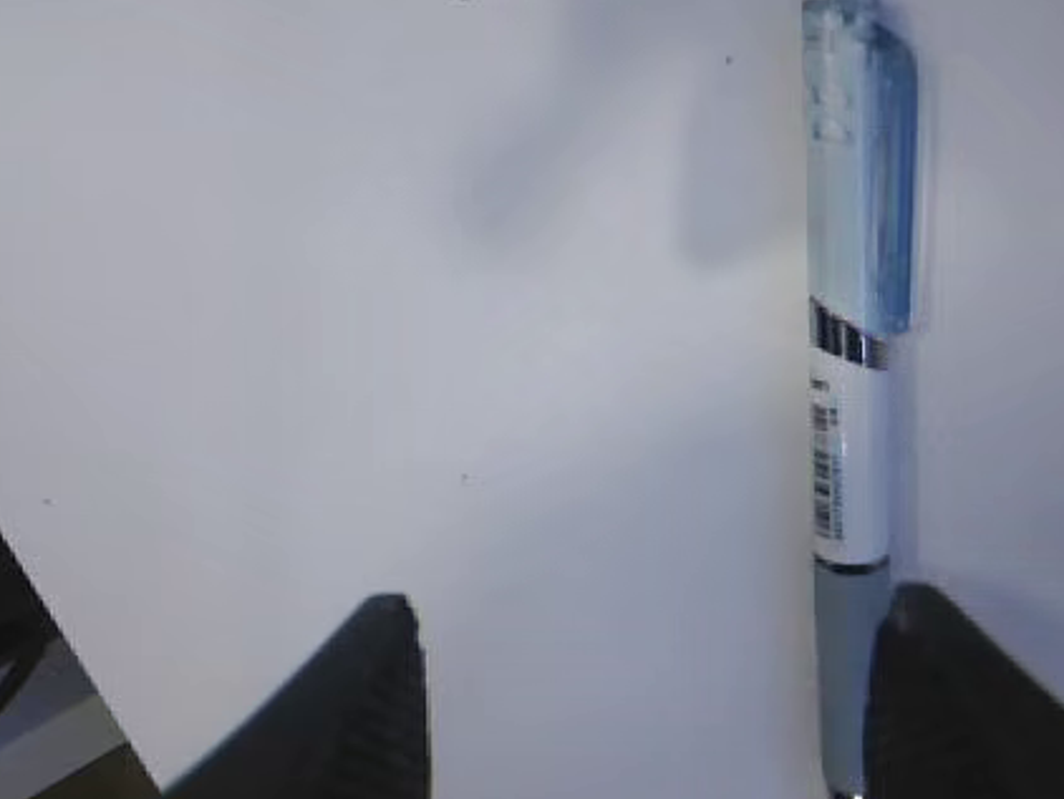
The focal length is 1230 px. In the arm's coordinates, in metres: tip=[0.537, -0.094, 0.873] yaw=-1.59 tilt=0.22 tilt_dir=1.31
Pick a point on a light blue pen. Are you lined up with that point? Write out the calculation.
Light blue pen: pixel (855, 61)
Spot straight below the gripper: (736, 343)
Error right in the image ~ 0.016 m
Error up in the image ~ 0.044 m
Image right, in the arm's axes = (cos(yaw), sin(yaw)) = (cos(-1.59), sin(-1.59)) = (-0.019, -1.000)
Image up, in the arm's axes = (-sin(yaw), cos(yaw)) = (1.000, -0.019)
Move = error right * image right + error up * image up = 0.016 * (-0.019, -1.000) + 0.044 * (1.000, -0.019) = (0.044, -0.017) m
Goal = tip + move = (0.537, -0.094) + (0.044, -0.017) = (0.581, -0.111) m
Distance to move = sqrt(0.044**2 + (-0.017)**2) = 0.047 m
Lined up (within 0.02 m)? 0.047 >= 0.02, so no
